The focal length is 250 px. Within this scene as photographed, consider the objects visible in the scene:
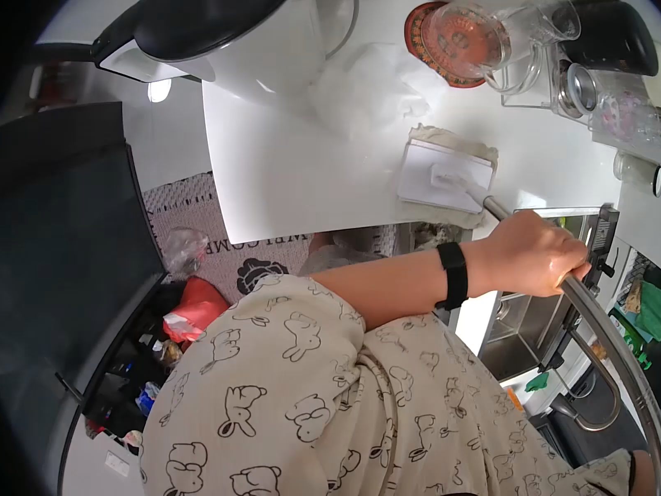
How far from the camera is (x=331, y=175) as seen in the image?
14.33 inches

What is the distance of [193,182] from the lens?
3.759 feet

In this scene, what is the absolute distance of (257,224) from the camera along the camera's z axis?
0.40 m

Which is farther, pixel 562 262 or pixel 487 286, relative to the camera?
pixel 487 286

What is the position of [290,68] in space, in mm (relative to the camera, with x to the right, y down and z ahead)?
(-65, -254, 290)

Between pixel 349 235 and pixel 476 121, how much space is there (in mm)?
934

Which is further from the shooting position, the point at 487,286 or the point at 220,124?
the point at 220,124

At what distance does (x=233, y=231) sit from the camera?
0.41 meters

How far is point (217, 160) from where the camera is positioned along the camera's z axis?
0.35 metres

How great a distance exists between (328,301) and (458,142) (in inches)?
13.14

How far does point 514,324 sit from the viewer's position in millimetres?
808

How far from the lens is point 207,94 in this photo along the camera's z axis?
308 mm

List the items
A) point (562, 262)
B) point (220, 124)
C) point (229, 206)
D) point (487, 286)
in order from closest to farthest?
point (562, 262) < point (487, 286) < point (220, 124) < point (229, 206)

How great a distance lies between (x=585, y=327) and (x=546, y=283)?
83.0cm

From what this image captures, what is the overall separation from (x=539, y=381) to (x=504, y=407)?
0.99 m

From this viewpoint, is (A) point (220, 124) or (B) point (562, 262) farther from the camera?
(A) point (220, 124)

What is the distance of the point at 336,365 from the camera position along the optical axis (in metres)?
0.13

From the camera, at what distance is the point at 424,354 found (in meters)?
0.19

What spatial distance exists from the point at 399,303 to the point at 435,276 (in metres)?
0.04

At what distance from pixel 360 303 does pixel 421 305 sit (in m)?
0.06

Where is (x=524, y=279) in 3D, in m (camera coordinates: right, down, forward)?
(0.169, 0.027, 0.173)

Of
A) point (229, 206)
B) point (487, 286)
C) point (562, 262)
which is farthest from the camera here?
point (229, 206)

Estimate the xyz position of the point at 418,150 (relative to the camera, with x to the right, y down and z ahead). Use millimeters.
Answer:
(129, -150, 347)
